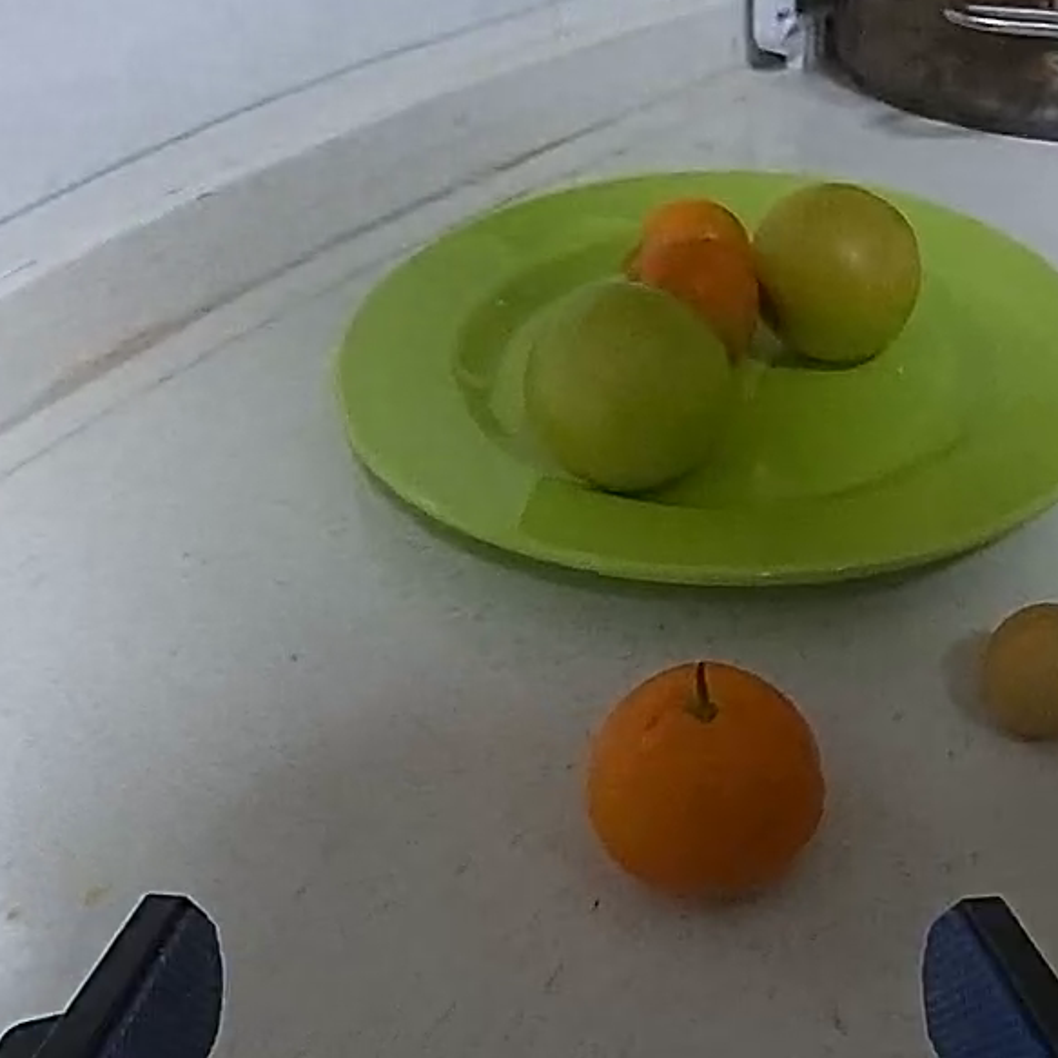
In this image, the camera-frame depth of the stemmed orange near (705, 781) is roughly 175 millimetres.
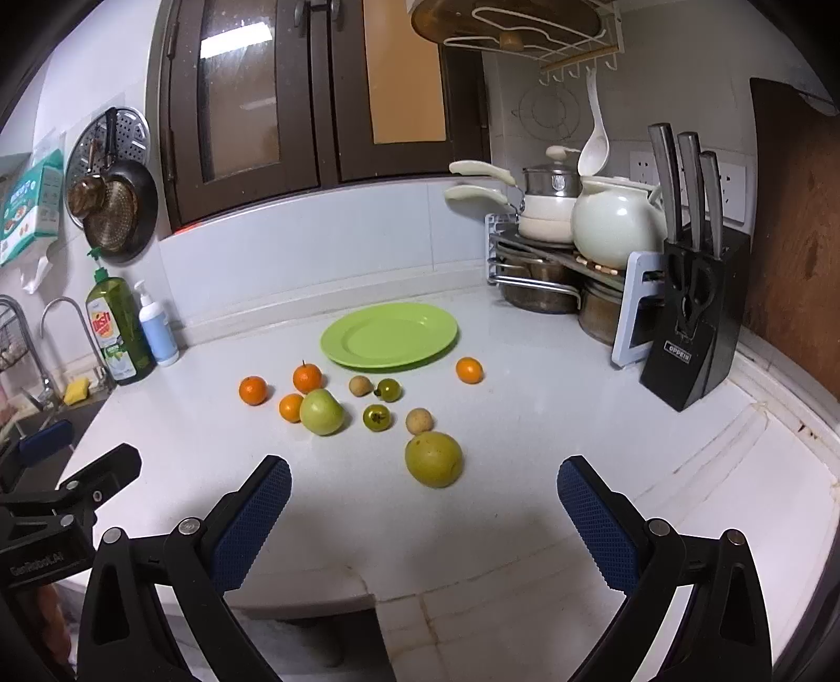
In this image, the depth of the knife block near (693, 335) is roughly 281 millimetres.
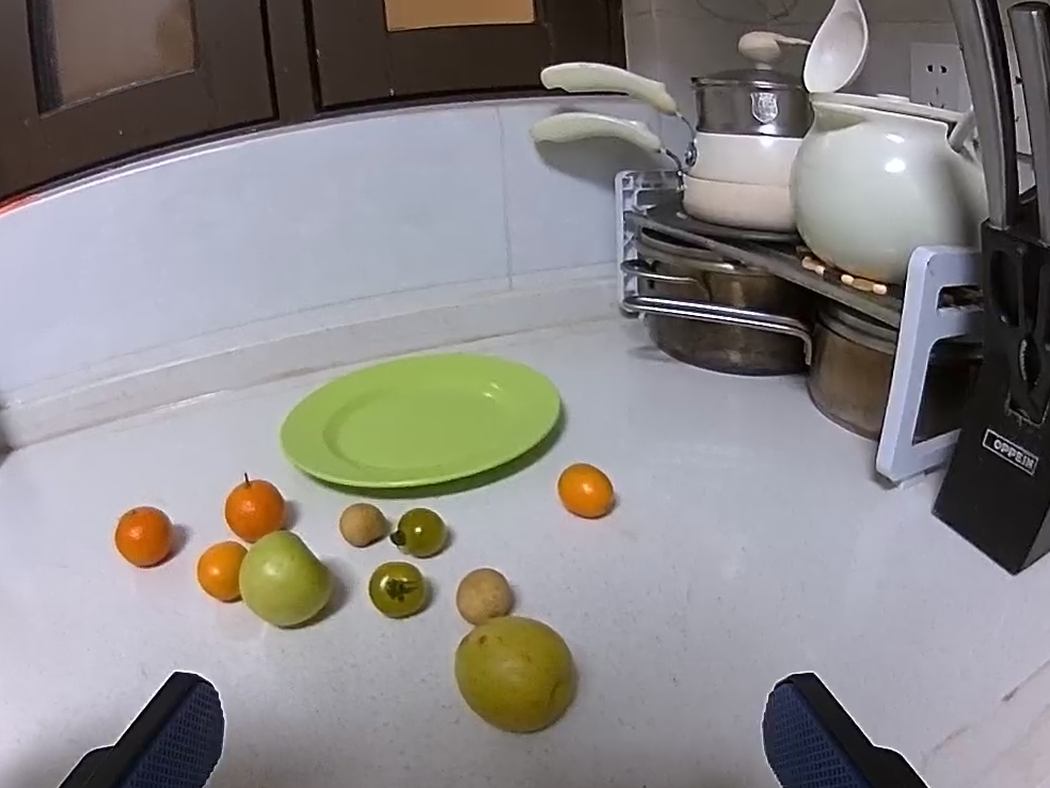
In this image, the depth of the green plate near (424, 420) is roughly 527 millimetres.
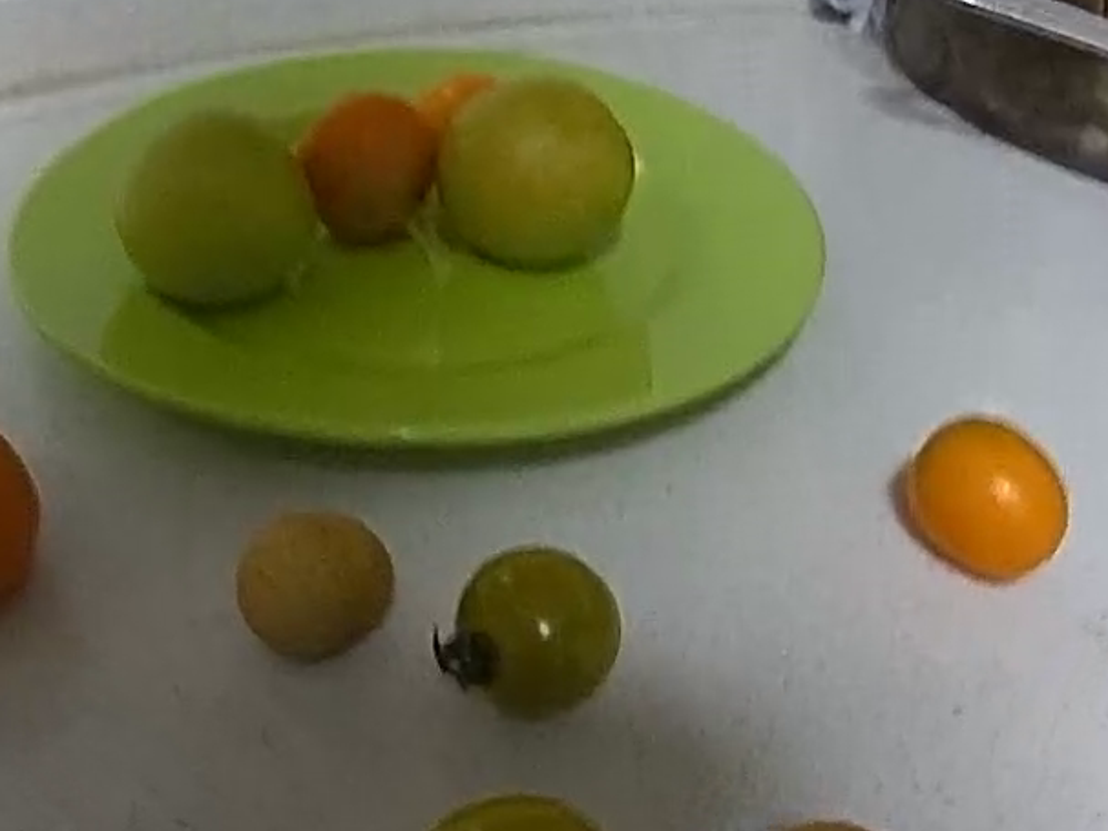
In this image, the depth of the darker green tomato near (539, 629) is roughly 180 millimetres.
